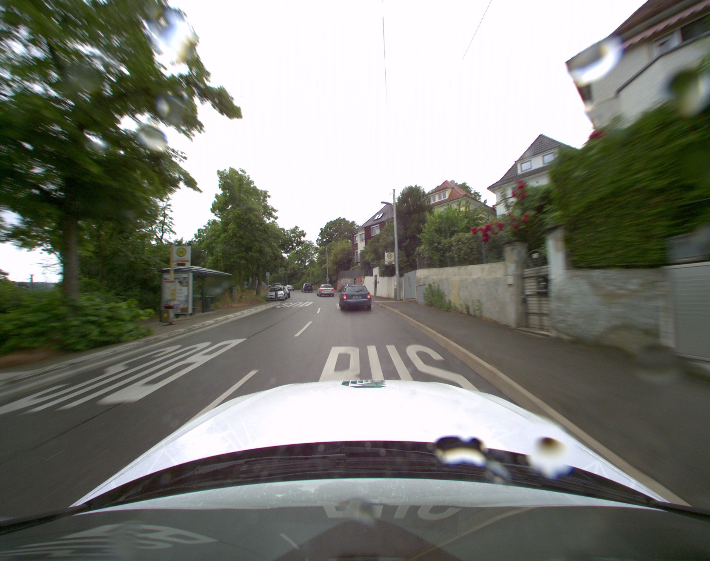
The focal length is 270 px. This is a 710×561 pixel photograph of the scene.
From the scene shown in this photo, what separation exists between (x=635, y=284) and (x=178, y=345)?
1007cm

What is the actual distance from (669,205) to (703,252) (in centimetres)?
80

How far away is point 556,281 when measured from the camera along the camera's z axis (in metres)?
5.97

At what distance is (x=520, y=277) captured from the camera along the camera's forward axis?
744 cm

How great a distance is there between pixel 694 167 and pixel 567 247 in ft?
7.52

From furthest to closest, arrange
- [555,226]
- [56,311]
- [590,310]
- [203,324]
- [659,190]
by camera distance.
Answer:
[203,324]
[56,311]
[555,226]
[590,310]
[659,190]

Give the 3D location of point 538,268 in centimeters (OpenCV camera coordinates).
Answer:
(453, -28, 676)

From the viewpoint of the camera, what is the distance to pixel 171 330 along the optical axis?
9.07m

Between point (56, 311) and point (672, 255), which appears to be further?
point (56, 311)

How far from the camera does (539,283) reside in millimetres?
6596

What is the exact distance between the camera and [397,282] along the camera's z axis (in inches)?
790

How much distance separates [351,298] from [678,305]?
1126cm

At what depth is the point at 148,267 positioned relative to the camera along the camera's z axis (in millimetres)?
18470

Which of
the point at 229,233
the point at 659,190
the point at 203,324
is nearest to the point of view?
the point at 659,190

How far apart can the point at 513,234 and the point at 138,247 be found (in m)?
18.7

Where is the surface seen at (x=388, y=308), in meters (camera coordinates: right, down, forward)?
(1.49, 1.52, 14.06)

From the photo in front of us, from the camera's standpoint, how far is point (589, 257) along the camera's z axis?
5.30m

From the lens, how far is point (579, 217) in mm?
5395

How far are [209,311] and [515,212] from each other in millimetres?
16927

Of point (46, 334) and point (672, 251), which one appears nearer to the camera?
point (672, 251)

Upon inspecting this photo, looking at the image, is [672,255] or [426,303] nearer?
[672,255]

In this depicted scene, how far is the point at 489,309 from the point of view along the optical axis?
28.6ft

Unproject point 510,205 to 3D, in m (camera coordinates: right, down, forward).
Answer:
(4.63, -2.23, 8.15)
